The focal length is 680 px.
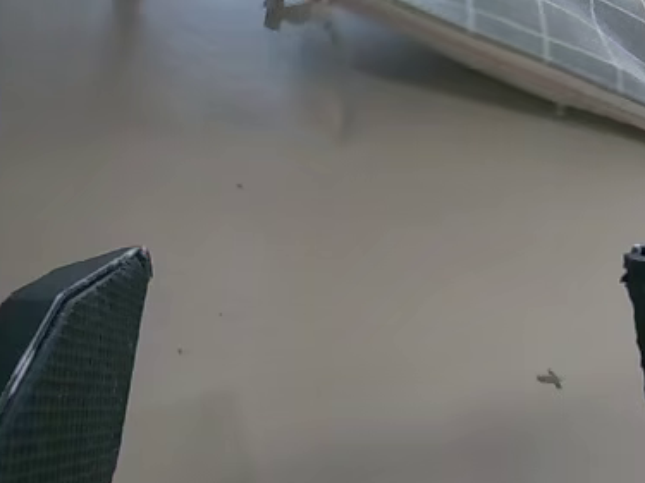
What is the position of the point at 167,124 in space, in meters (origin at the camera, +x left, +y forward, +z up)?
(0.070, 0.305, 0.053)

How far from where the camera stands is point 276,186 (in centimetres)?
28.6

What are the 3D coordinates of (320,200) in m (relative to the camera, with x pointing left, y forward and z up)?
(0.001, 0.284, 0.017)

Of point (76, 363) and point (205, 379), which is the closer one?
point (76, 363)

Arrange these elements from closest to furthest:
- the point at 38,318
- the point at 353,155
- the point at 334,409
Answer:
the point at 38,318, the point at 334,409, the point at 353,155

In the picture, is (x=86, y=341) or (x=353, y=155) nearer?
(x=86, y=341)

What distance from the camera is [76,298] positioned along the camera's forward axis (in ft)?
0.258

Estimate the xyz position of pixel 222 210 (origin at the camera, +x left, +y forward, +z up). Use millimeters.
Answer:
(40, 273, 13)

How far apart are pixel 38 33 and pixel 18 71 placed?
0.033m

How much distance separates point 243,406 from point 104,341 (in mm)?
134

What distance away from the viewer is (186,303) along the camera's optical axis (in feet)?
0.782

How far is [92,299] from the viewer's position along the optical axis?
0.268ft

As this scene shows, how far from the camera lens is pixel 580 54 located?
0.331 meters

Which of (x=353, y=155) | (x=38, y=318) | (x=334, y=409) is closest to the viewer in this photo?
(x=38, y=318)

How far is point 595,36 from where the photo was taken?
345mm

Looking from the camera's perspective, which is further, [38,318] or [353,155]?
[353,155]

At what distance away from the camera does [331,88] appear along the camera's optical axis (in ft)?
1.109

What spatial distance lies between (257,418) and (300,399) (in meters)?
0.015

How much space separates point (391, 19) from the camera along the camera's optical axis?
1.044ft

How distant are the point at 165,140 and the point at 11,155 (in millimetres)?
64

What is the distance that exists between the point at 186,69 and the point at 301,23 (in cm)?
7.7

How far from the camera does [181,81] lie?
32.6 centimetres

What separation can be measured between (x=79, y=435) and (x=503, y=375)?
0.175 metres
